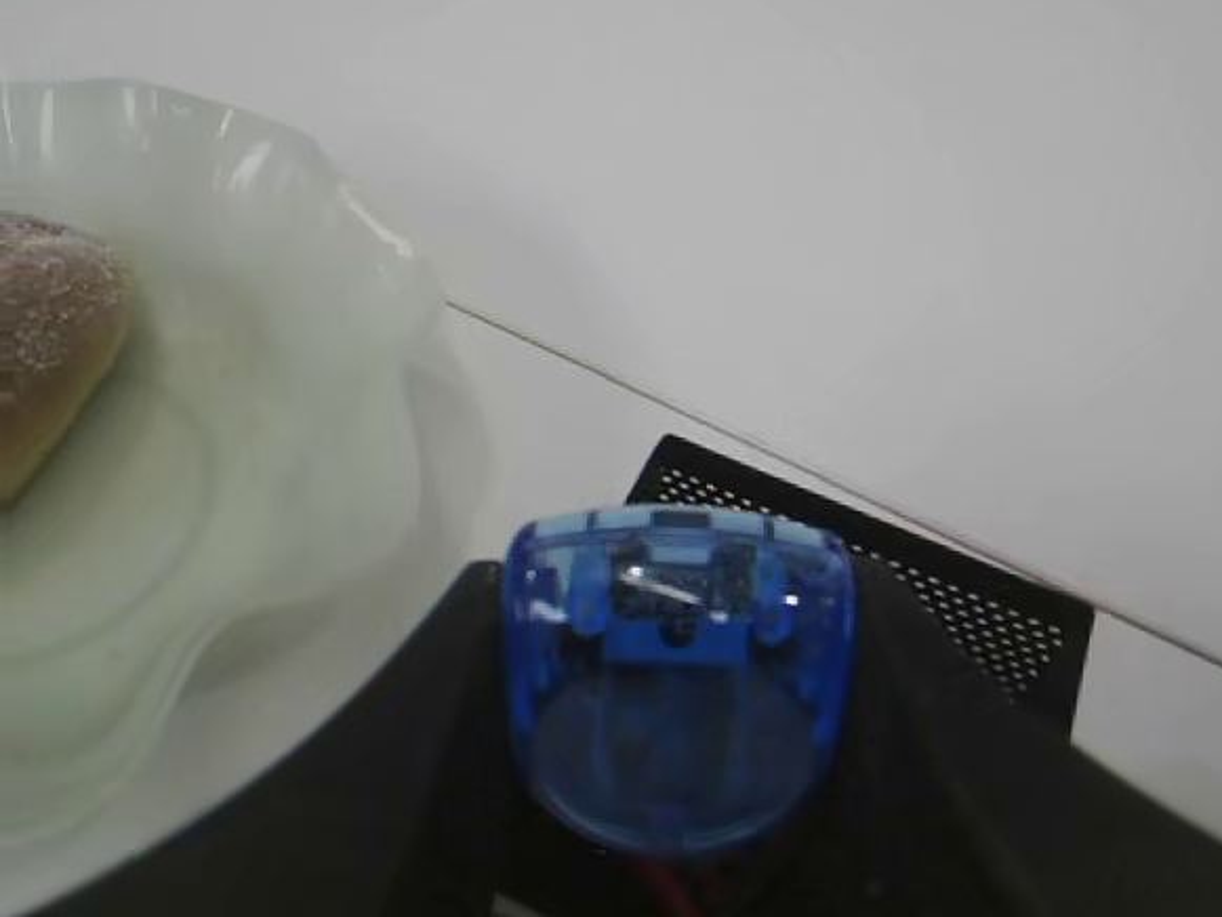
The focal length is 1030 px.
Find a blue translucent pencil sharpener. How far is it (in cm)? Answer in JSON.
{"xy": [680, 638], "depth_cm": 10.5}
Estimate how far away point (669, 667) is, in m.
0.11
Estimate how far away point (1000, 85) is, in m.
0.43
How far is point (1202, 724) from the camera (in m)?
0.26
